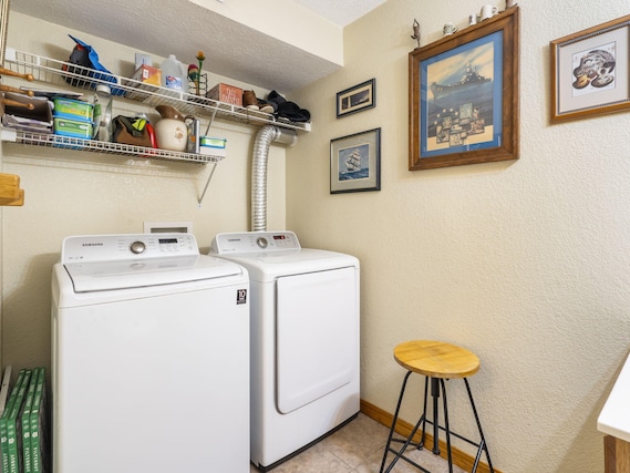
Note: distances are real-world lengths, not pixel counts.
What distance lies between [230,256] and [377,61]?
1493mm

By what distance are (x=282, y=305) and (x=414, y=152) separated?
3.61 ft

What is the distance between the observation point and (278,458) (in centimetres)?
168

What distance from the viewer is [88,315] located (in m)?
1.16

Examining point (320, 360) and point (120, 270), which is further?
point (320, 360)

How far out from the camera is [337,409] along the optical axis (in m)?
1.96

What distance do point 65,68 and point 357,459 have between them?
2.57 m

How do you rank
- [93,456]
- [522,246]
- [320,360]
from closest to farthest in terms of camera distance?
1. [93,456]
2. [522,246]
3. [320,360]

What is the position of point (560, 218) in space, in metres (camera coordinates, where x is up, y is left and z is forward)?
(0.07, -1.03, 1.37)

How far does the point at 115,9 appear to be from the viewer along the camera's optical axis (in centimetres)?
167

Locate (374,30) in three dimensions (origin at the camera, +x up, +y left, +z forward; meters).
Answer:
(1.28, -0.37, 2.05)

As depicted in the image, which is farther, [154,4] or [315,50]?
[315,50]

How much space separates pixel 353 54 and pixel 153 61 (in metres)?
1.29

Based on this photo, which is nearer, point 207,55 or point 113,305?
point 113,305

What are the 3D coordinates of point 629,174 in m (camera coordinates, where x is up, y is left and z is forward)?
(0.23, -1.17, 1.21)

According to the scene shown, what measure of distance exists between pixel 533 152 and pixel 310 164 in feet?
4.88

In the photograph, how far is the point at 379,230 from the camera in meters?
2.07

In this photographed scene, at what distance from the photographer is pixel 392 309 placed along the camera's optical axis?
2006 mm

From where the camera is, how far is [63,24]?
1.80 m

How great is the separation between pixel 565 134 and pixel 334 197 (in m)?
1.35

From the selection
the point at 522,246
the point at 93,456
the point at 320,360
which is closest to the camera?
the point at 93,456

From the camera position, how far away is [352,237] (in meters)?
2.24

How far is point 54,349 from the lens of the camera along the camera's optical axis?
123 cm
